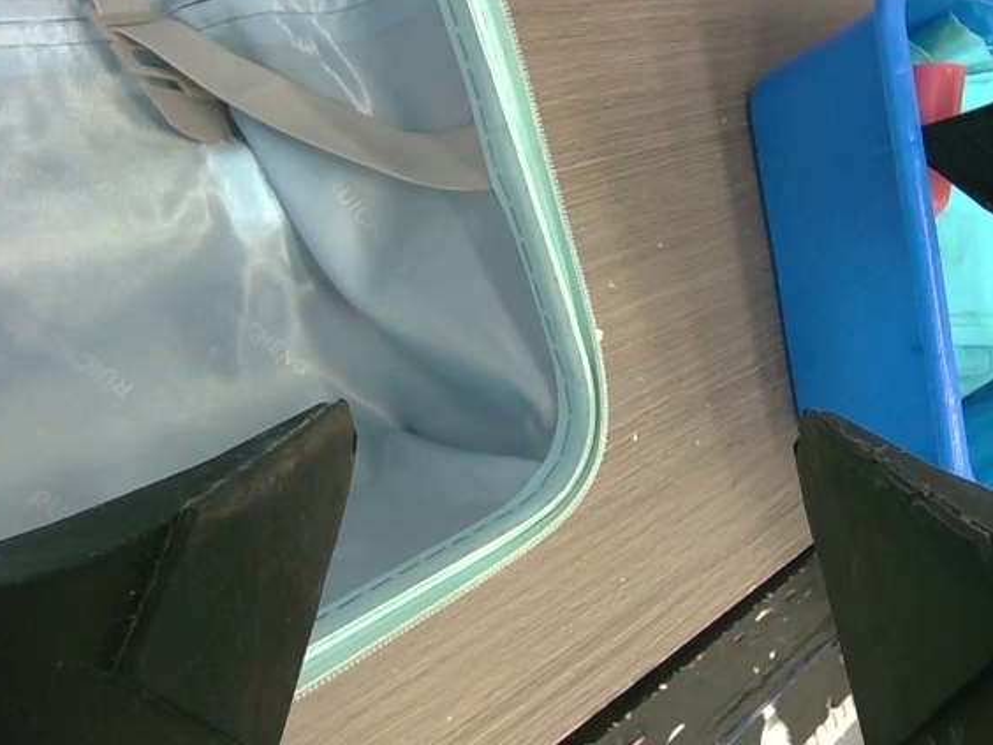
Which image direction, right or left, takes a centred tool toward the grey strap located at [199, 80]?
Left
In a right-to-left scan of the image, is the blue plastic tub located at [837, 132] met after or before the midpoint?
Before
